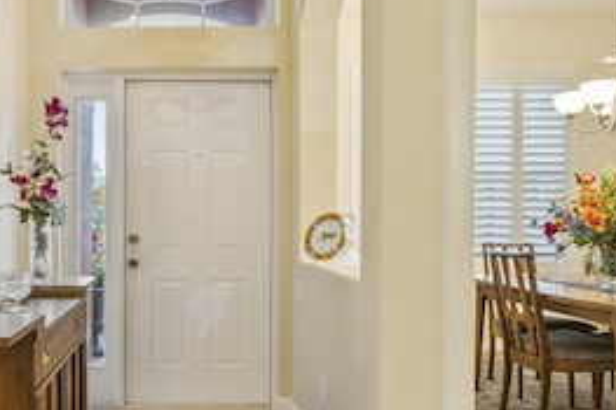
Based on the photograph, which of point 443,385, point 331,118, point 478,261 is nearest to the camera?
point 443,385

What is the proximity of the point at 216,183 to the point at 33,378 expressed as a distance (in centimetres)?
219

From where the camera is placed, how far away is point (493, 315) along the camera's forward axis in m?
4.02

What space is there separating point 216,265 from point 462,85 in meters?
2.10

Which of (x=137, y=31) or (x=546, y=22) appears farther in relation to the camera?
(x=546, y=22)

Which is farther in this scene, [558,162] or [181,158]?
[558,162]

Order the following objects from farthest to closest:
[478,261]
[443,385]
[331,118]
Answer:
[478,261] > [331,118] > [443,385]

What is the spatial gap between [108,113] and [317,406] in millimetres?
2141

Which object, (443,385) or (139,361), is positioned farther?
(139,361)

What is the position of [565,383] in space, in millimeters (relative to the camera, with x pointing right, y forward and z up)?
(1713, 4456, -1267)

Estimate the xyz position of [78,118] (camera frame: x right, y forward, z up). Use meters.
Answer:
(-1.48, 3.44, 0.55)

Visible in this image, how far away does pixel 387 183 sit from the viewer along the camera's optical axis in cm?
198

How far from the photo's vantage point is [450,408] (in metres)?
1.92

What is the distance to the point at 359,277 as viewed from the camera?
2.32 m

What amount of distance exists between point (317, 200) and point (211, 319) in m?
1.03

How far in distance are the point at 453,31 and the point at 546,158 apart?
3951 mm

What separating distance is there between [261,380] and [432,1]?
254 centimetres

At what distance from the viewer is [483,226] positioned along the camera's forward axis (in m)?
5.45

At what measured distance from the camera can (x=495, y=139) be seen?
18.1ft

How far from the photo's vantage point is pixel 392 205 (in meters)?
1.98

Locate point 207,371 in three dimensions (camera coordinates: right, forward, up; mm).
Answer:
(-673, 3580, -1077)

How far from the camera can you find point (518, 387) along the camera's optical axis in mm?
4037

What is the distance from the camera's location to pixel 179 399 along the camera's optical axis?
3522 mm
